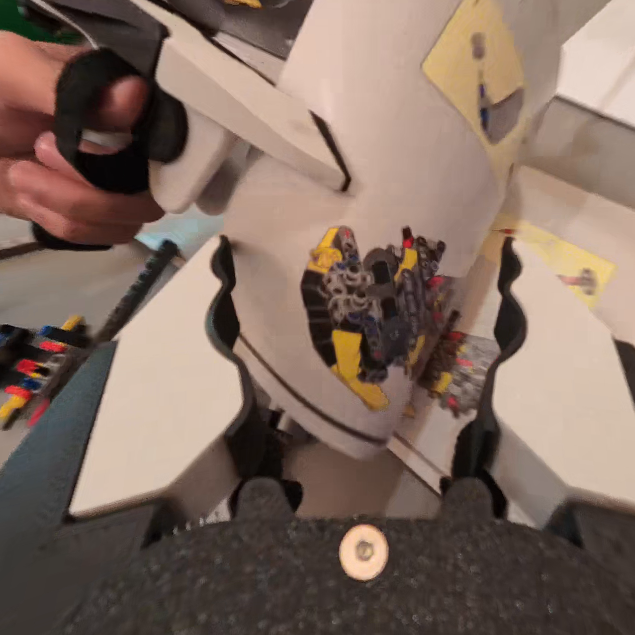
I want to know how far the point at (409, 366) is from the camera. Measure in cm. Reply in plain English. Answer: In camera coordinates, the point at (409, 366) has a depth of 16.5 cm.
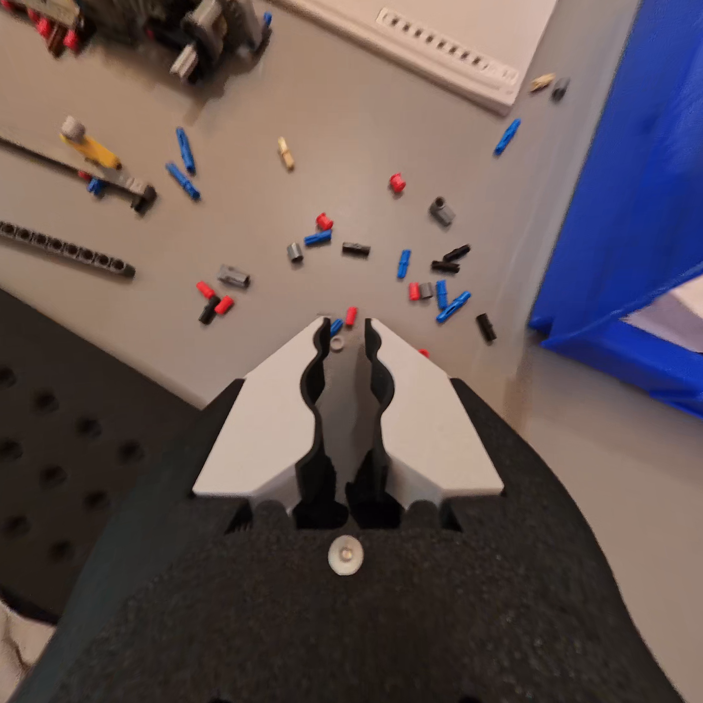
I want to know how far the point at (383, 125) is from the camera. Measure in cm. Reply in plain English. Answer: In camera coordinates, the point at (383, 125) has a depth of 18.1 cm.
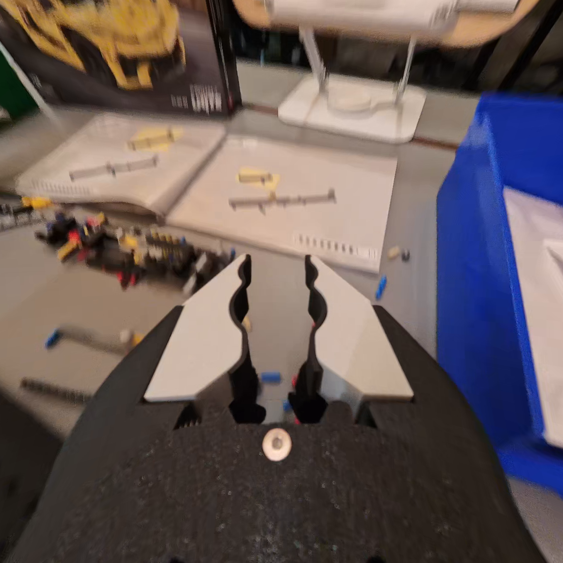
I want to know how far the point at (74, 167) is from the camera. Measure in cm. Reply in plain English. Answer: In camera coordinates, the point at (74, 167) has a depth of 35.8 cm.
